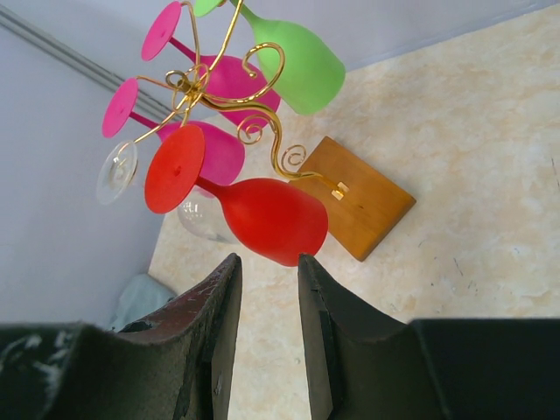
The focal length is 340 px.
Question: How far does the camera sit from the spot at pixel (113,264)? In cm, please. Reply in plain English.
Answer: The camera is 88.6 centimeters from the spot at pixel (113,264).

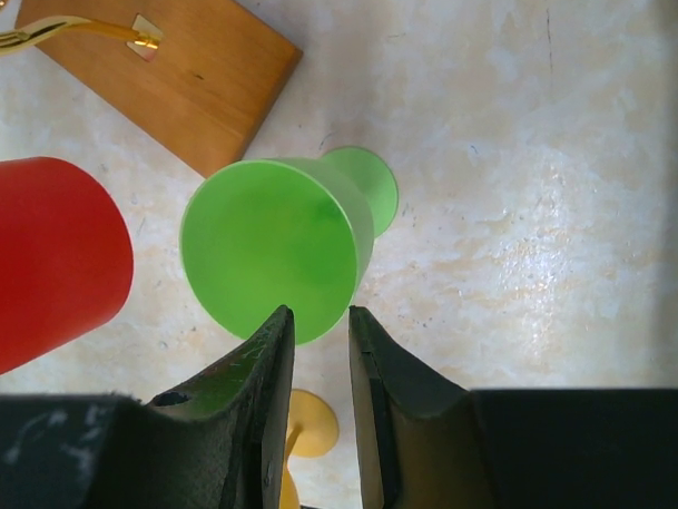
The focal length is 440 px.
Question: How far does the camera sit from the spot at pixel (460,332)? In cm, please. Reply in plain English.
Answer: The camera is 35.1 centimeters from the spot at pixel (460,332).

